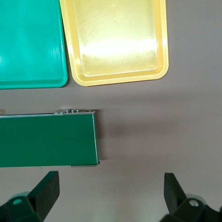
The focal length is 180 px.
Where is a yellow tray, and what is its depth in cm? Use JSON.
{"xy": [164, 45], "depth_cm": 47.5}
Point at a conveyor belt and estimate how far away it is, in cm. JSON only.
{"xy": [31, 139], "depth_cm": 49.4}
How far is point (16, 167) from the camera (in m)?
0.597
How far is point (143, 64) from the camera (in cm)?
50.7
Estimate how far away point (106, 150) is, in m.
0.571
